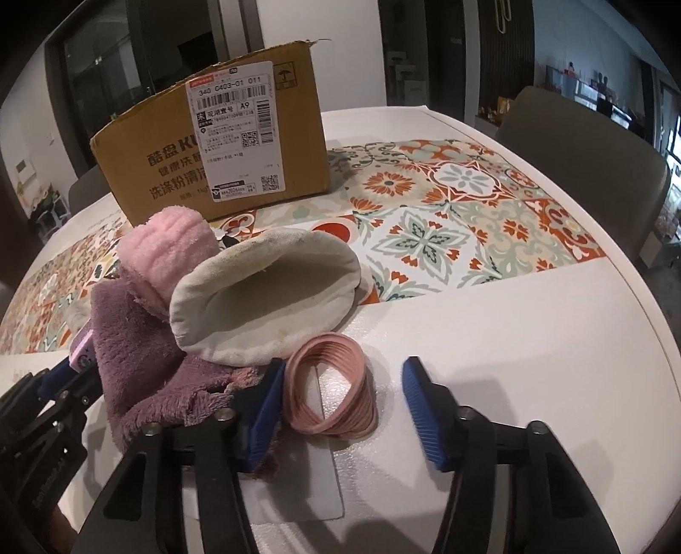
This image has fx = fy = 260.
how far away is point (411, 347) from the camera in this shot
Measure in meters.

0.134 meters.

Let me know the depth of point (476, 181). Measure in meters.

0.244 meters.

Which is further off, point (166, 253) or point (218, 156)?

Point (218, 156).

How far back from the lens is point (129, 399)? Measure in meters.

0.092 meters.

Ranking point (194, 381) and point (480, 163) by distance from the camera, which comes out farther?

Point (480, 163).

